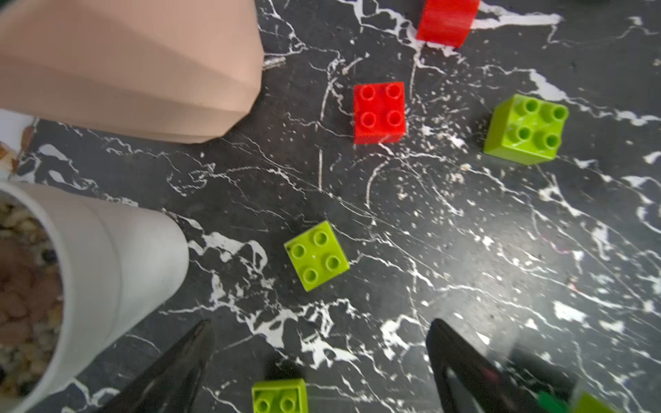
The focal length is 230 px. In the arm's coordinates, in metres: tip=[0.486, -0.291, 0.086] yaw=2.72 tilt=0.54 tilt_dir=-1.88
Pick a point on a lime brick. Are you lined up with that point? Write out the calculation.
Lime brick: pixel (280, 395)
Where the gripper would land: (329, 284)
Error right in the image ≈ -0.031 m
Error up in the image ≈ -0.060 m
Image right, in the arm's axes = (cos(yaw), sin(yaw)) = (cos(2.72), sin(2.72)) = (-0.912, 0.409)
Image up, in the arm's axes = (-sin(yaw), cos(yaw)) = (-0.409, -0.912)
Move = error right × image right + error up × image up = -0.031 × (-0.912, 0.409) + (-0.060) × (-0.409, -0.912) = (0.053, 0.042) m
Target = tip + move = (0.486, -0.291) + (0.053, 0.042) = (0.539, -0.249) m
Length of the move = √(0.053² + 0.042²) = 0.068 m
Lined up (within 0.02 m)? 0.068 ≥ 0.02, so no
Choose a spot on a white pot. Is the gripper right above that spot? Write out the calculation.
White pot: pixel (89, 272)
Where the gripper would land: (329, 284)
Error right in the image ≈ -0.094 m
Error up in the image ≈ 0.025 m
Image right, in the arm's axes = (cos(yaw), sin(yaw)) = (cos(2.72), sin(2.72)) = (-0.912, 0.409)
Image up, in the arm's axes = (-sin(yaw), cos(yaw)) = (-0.409, -0.912)
Move = error right × image right + error up × image up = -0.094 × (-0.912, 0.409) + 0.025 × (-0.409, -0.912) = (0.076, -0.061) m
Target = tip + move = (0.486, -0.291) + (0.076, -0.061) = (0.562, -0.352) m
Length of the move = √(0.076² + (-0.061)²) = 0.097 m
Lined up (within 0.02 m)? 0.097 ≥ 0.02, so no
